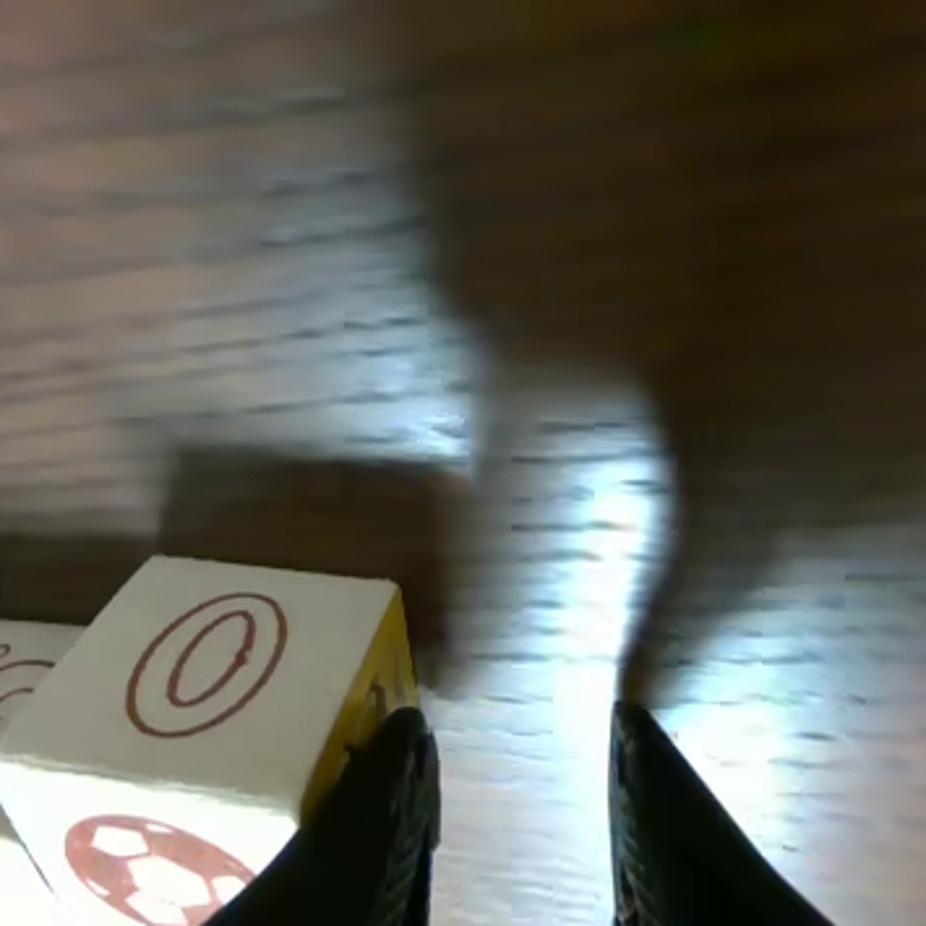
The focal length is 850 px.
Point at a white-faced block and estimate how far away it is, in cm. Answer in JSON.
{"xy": [236, 674], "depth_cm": 8.4}
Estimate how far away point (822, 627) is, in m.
0.085
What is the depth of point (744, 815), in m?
0.102
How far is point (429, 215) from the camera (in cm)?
7.0
